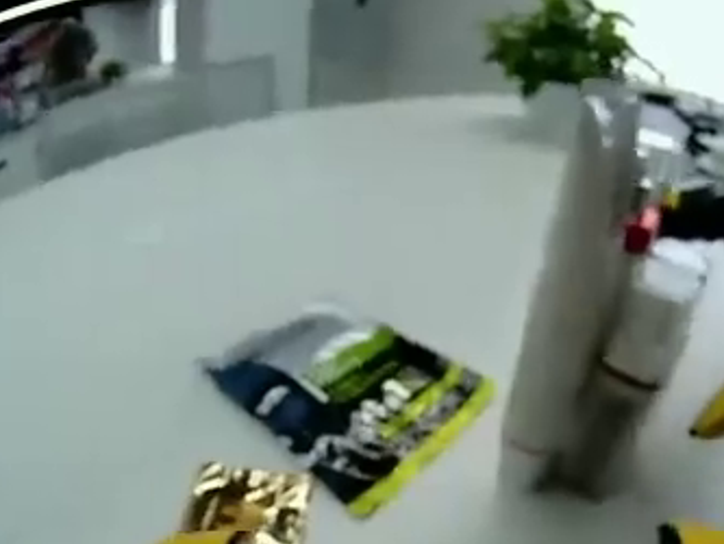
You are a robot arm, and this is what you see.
The surface at x=244, y=297 is at a depth of 14.3 inches.
Measured in 3D, the distance from the surface at x=244, y=297 to the surface at x=551, y=203 is 15.6 inches.
A straight line from the surface at x=420, y=79 to the surface at x=118, y=25 would be 150.1 inches long.
The depth of the surface at x=396, y=175 is 24.7 inches.
The distance from the camera to the surface at x=551, y=203 comes out to 21.6 inches.
Seen from the camera, the surface at x=118, y=25 lies further off than the surface at x=420, y=79 by about 54.1 inches.
